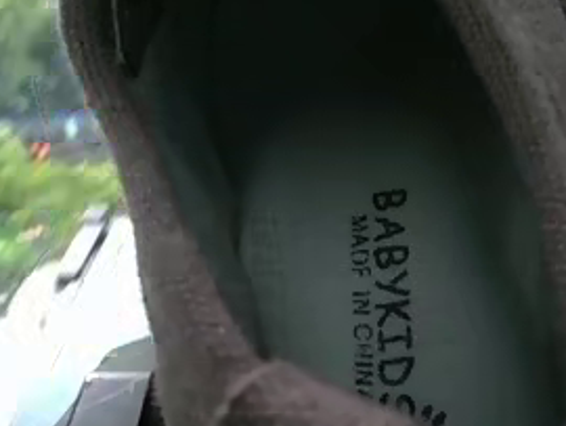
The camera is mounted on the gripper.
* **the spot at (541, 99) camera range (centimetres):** 6.8
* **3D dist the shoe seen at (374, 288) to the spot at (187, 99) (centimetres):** 3.2
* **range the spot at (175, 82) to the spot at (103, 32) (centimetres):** 1.4
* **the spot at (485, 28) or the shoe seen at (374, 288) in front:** spot at (485, 28)
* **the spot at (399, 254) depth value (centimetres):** 10.2
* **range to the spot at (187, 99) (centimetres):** 10.1
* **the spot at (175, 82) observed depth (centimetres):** 9.8
